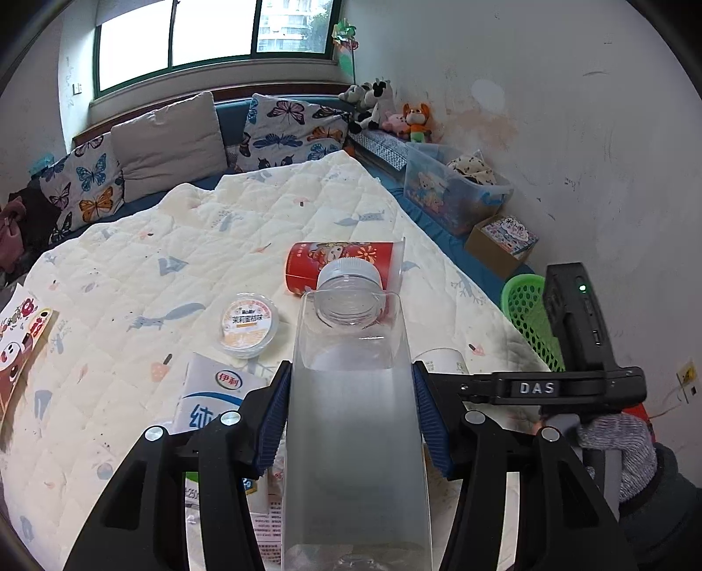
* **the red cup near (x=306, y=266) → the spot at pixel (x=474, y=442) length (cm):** 22.4
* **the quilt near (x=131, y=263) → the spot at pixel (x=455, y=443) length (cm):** 43.4
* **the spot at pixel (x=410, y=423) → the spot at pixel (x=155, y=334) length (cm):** 27.8
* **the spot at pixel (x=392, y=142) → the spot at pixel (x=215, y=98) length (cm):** 118.8
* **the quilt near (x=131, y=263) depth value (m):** 0.300
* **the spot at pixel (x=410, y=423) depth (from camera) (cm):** 9.5
